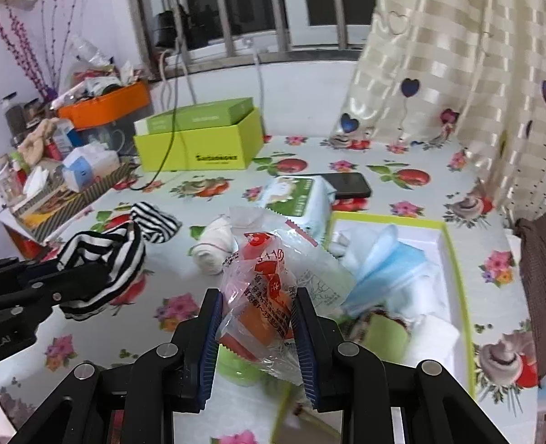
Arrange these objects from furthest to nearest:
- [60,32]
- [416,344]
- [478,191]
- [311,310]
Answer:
[60,32] → [478,191] → [416,344] → [311,310]

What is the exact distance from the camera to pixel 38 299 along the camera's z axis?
10.4 cm

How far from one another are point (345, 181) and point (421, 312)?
0.974 feet

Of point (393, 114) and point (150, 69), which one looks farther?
point (150, 69)

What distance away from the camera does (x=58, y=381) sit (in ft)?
0.668

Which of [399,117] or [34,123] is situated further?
[34,123]

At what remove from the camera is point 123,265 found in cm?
15.5

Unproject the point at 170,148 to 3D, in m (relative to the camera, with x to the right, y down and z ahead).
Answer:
(-0.222, -0.161, 0.564)

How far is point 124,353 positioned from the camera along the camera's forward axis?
24.3cm

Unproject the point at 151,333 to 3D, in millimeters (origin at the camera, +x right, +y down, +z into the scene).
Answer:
(-130, 121, 264)

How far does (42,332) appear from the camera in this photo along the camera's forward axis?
25.8 cm

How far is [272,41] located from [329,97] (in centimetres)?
21.1

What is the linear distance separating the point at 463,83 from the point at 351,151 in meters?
0.300

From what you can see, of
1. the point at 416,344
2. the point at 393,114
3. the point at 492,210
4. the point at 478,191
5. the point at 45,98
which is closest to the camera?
the point at 416,344

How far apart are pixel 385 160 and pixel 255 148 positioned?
285 mm

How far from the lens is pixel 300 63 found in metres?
0.559

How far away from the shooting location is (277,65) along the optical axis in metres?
0.578

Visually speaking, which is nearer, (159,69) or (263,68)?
(263,68)

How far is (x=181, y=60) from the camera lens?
0.648 metres

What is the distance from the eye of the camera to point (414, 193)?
16.99 inches

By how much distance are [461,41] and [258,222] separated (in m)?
0.547

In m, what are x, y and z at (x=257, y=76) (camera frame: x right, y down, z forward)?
(-0.032, -0.352, 0.611)

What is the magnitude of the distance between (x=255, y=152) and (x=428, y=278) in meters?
0.481
